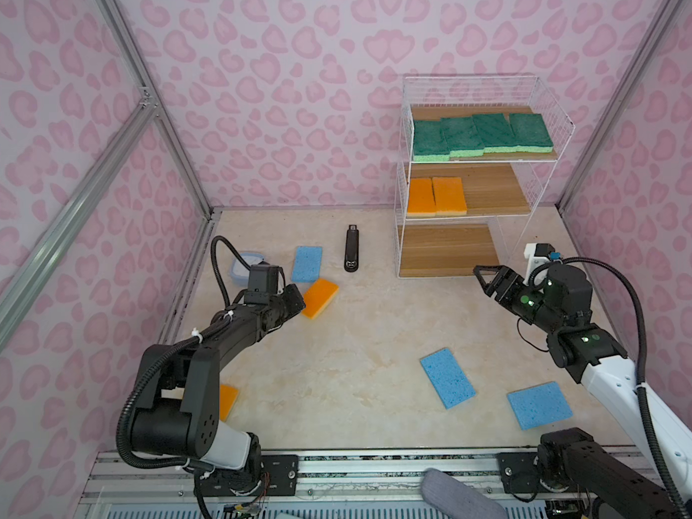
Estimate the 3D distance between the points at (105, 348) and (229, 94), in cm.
66.8
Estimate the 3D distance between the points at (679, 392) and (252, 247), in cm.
112.2
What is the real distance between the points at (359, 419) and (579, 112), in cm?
96.8
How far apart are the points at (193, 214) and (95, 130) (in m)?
0.444
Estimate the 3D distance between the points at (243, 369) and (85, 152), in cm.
57.8
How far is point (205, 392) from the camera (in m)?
0.450
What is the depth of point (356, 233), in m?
1.143
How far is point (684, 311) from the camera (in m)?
0.819
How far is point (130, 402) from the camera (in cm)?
40.1
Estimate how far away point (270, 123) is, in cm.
103.2
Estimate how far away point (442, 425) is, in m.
0.815
